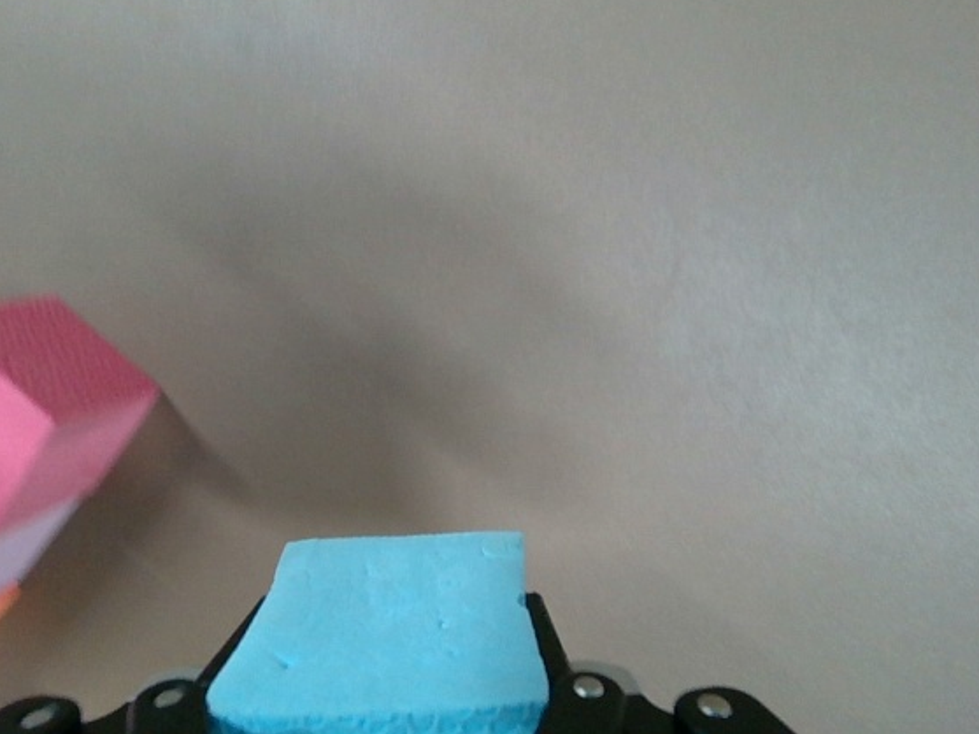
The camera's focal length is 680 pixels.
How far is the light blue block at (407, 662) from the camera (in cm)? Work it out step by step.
Physical size ~ 5.6 cm
Edges: (228, 662), (541, 662)
Apparent size = 541 - 228 = 313 px
Depth = focal length * physical size / apparent size = 680 * 5.6 / 313 = 12.2 cm
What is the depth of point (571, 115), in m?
0.232
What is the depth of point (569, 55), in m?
0.229
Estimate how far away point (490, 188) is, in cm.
24.1
